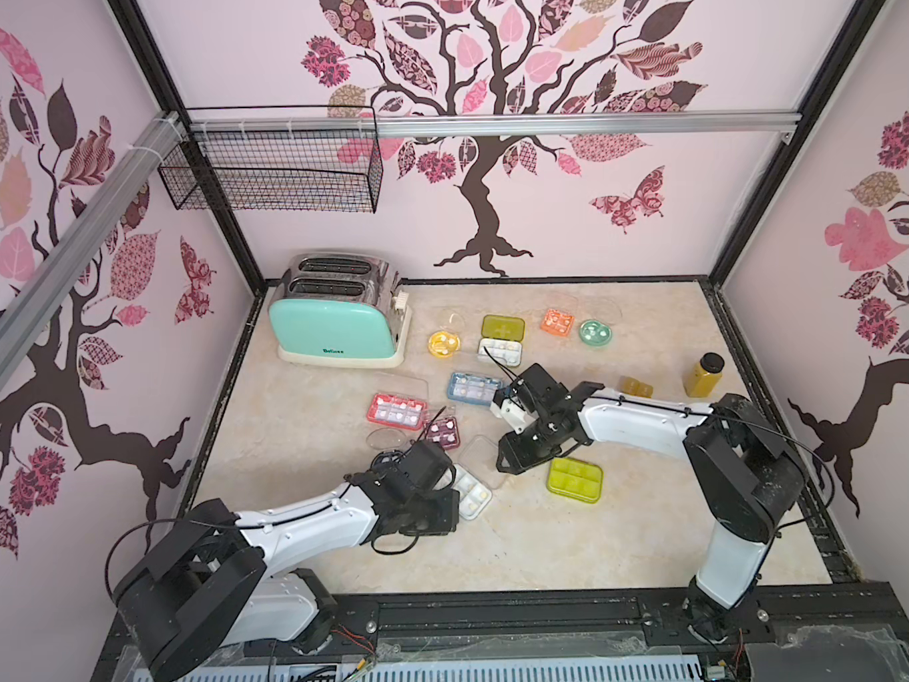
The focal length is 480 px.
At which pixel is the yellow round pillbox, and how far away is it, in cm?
(444, 345), 109.3 cm
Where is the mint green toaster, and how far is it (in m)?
(334, 309), 0.979 m
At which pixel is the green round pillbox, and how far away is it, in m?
(593, 332), 1.126 m
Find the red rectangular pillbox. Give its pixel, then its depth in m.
(387, 410), 0.989 m
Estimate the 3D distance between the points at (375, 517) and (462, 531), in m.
0.302
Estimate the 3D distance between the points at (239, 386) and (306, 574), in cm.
50.3
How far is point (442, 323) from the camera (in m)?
1.140
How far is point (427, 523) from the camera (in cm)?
74.8
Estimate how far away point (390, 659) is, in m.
0.721
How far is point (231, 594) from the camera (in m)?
0.419
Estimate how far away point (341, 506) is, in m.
0.568
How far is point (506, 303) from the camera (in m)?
1.201
